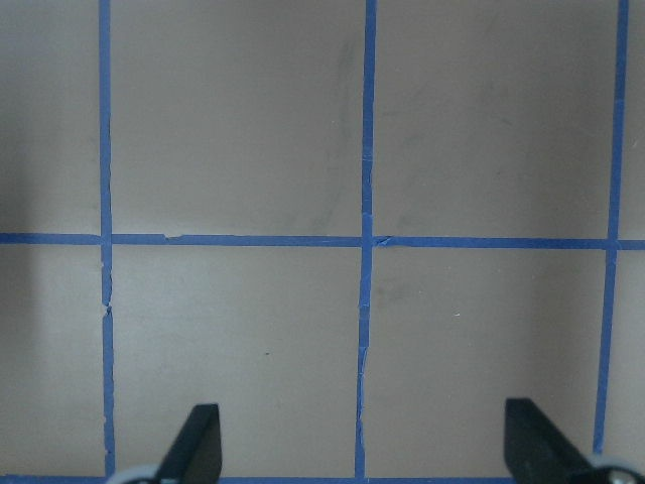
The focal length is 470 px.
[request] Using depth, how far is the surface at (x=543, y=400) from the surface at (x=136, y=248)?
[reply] 16.5 in
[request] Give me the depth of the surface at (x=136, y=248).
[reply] 17.2 in
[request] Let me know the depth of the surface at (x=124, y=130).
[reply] 16.8 in
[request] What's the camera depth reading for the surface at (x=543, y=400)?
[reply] 18.1 in
